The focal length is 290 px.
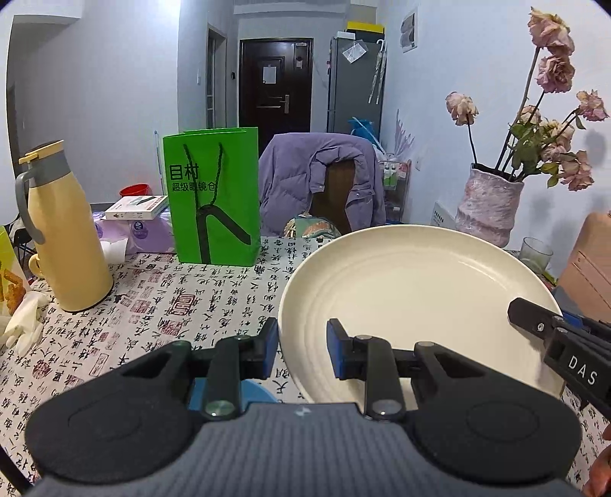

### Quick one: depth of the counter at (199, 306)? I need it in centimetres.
About 48.2 cm.

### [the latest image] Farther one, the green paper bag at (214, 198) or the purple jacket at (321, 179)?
The purple jacket.

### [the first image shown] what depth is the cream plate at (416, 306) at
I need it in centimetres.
About 19.4 cm.

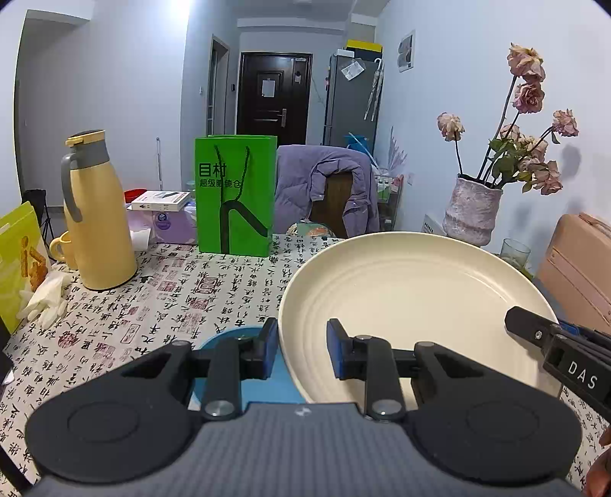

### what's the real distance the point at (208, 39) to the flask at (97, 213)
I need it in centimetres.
About 335.5 cm.

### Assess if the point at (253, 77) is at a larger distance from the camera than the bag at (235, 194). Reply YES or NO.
YES.

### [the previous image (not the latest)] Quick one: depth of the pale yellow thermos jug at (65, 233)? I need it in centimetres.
About 36.8 cm.

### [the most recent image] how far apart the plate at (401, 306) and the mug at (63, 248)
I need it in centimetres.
About 73.1 cm.

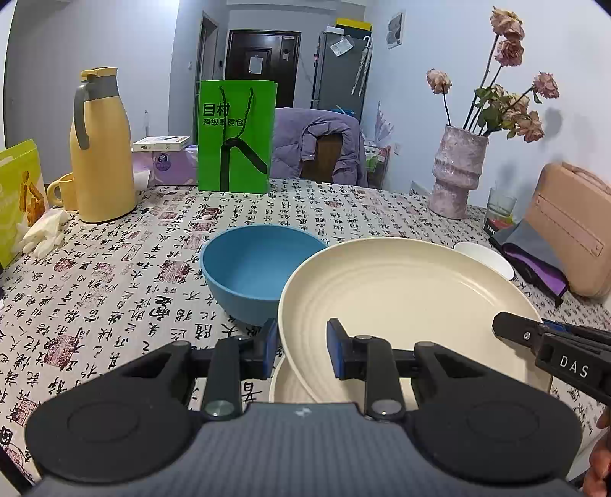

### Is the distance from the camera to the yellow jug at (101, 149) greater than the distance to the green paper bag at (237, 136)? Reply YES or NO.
NO.

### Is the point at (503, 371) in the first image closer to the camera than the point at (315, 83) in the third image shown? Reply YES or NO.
YES.

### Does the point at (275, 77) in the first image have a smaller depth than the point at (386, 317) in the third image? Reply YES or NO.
NO.

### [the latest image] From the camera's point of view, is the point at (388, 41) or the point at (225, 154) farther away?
The point at (388, 41).

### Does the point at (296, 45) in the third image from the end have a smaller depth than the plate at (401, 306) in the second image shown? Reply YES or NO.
NO.

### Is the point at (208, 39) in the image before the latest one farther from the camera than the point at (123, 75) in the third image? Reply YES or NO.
YES.

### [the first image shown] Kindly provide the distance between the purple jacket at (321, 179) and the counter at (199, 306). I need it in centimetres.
About 84.8 cm.

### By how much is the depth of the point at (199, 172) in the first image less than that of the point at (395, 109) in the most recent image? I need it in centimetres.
149.3 cm.

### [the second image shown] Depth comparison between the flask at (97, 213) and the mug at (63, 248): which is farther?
The mug.

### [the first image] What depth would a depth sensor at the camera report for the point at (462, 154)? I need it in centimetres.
About 121.2 cm.

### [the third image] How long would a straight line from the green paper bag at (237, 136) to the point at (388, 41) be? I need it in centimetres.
About 228.5 cm.

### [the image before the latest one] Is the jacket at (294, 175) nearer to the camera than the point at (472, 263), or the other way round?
The point at (472, 263).

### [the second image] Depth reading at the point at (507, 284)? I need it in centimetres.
About 18.9 cm.

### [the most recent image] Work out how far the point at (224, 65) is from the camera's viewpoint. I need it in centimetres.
About 391.9 cm.

